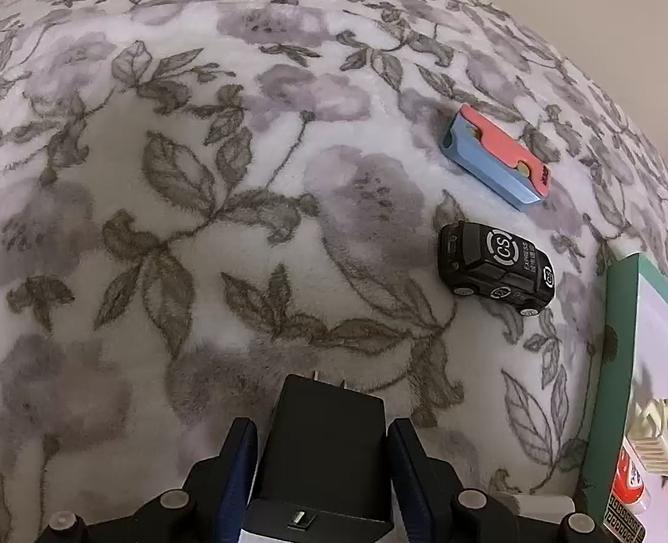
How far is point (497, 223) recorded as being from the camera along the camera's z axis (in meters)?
0.204

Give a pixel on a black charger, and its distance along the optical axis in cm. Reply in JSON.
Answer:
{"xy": [321, 451], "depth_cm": 10.3}

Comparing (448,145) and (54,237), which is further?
(448,145)

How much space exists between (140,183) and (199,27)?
5.19 inches

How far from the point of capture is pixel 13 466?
0.322 feet

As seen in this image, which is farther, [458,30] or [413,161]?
[458,30]

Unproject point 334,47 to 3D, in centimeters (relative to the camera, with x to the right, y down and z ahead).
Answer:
(0.2, -15.1, 22.3)

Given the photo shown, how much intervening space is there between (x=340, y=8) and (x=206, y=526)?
323 millimetres

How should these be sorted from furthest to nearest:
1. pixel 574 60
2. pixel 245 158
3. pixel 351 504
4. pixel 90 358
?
pixel 574 60 > pixel 245 158 > pixel 90 358 > pixel 351 504

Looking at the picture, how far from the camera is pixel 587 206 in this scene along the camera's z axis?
23.9 cm

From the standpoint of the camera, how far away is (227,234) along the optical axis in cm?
15.9

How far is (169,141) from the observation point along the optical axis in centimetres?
16.8

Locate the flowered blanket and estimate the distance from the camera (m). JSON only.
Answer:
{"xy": [73, 216], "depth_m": 0.143}

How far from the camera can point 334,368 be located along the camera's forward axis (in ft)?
0.494

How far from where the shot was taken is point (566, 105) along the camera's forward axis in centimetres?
29.3

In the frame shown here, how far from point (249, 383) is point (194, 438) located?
31mm

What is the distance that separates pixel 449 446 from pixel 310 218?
0.121 metres

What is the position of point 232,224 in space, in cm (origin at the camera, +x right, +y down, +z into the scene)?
(-4.4, -2.1, 16.1)

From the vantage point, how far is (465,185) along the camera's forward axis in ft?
0.678

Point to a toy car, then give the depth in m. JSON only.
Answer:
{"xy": [497, 268], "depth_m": 0.162}
